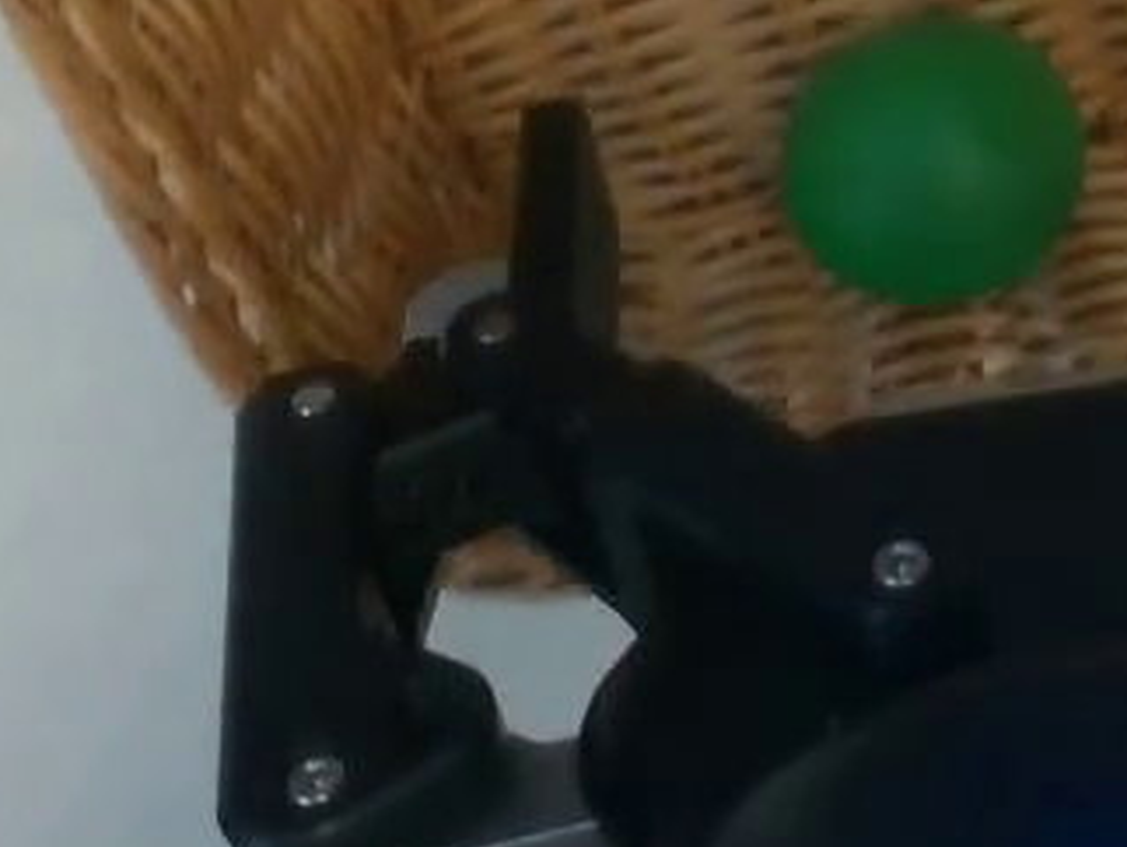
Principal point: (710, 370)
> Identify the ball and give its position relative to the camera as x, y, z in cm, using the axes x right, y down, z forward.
[3.2, -3.0, 30.3]
